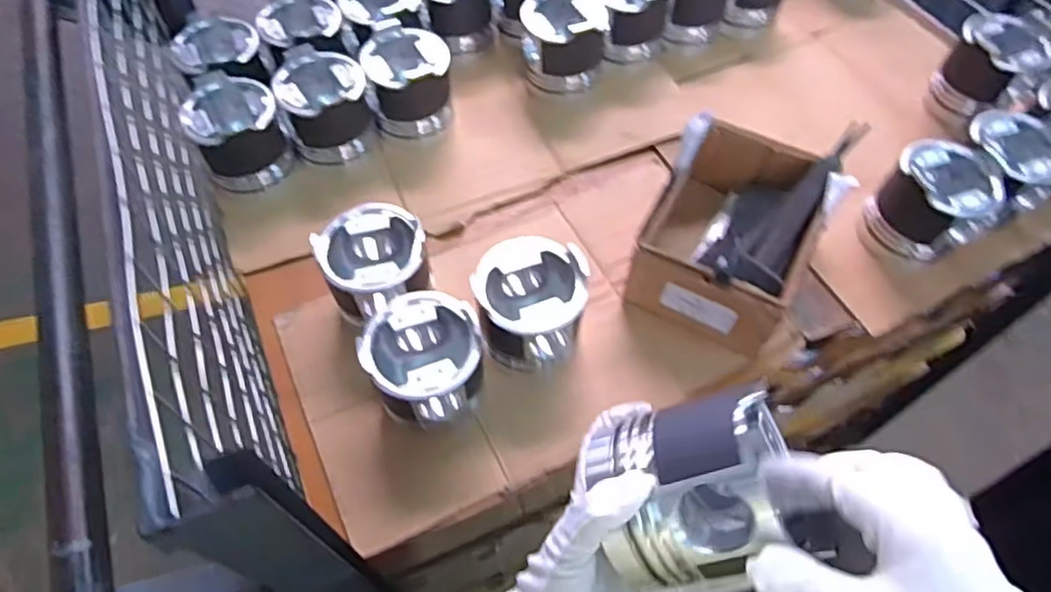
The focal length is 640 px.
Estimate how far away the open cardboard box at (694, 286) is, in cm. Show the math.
Opposite edges: (772, 139), (689, 330)
Actual size: about 20.5 cm
Apparent size = sqrt((772 - 689)^2 + (330 - 139)^2) = 208 px
Depth = focal length * actual size / apparent size = 640 * 20.5 / 208 = 63.1 cm
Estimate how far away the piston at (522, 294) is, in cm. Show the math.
Opposite edges: (529, 235), (529, 370)
Actual size: about 12.6 cm
Apparent size = 370 - 235 = 135 px
Depth = focal length * actual size / apparent size = 640 * 12.6 / 135 = 59.7 cm
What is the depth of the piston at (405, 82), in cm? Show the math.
Opposite edges: (405, 26), (405, 138)
Actual size: about 13.3 cm
Apparent size = 138 - 26 = 112 px
Depth = focal length * actual size / apparent size = 640 * 13.3 / 112 = 76.0 cm
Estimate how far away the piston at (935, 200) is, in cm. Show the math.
Opposite edges: (866, 204), (1006, 203)
Actual size: about 14.7 cm
Apparent size = sqrt((1006 - 866)^2 + (204 - 203)^2) = 140 px
Depth = focal length * actual size / apparent size = 640 * 14.7 / 140 = 67.2 cm
